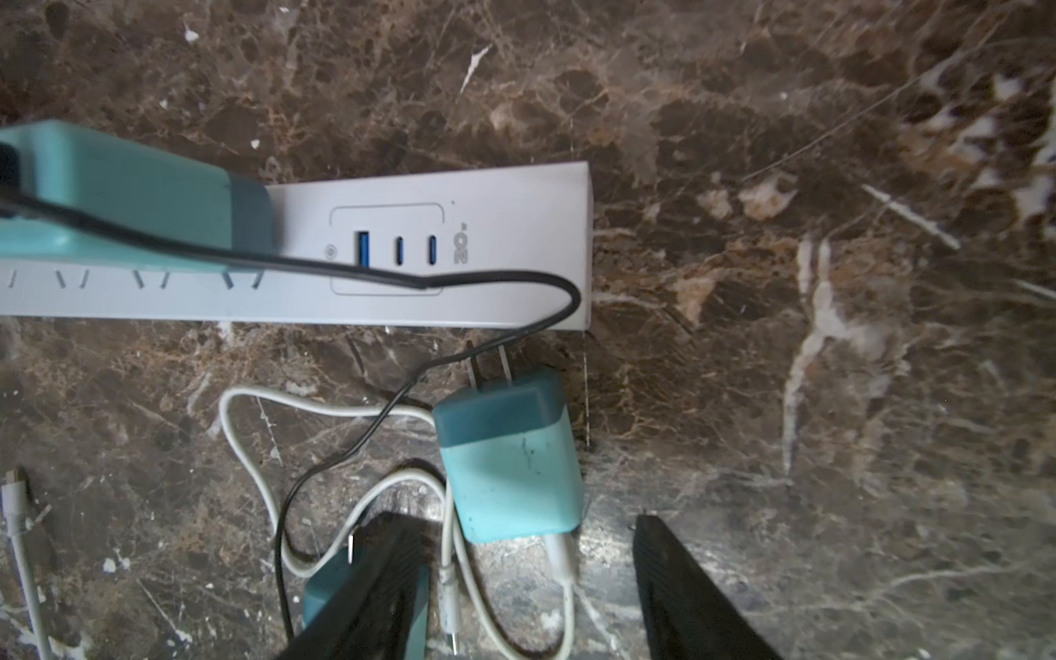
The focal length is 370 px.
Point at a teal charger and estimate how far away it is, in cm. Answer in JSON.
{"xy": [504, 429], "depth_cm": 11.5}
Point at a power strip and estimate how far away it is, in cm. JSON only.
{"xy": [438, 223], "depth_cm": 11.0}
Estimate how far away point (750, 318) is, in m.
0.121
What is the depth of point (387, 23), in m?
0.143
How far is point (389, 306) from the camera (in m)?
0.115
